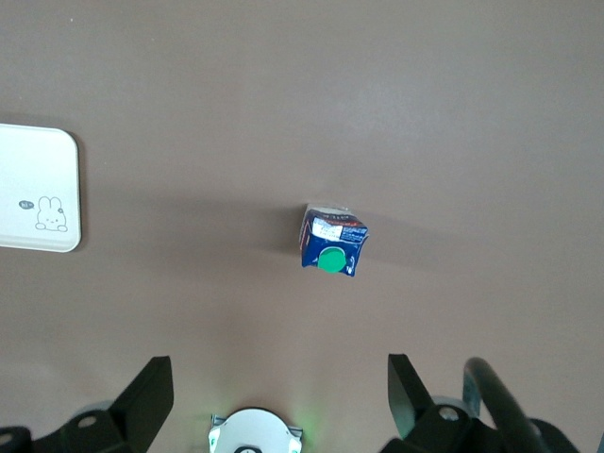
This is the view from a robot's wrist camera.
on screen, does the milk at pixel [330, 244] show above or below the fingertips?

Above.

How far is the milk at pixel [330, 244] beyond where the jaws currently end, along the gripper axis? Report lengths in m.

Roughly 0.284 m.

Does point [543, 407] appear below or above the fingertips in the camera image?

Below.

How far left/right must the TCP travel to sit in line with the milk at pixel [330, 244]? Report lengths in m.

Right: 0.046 m.

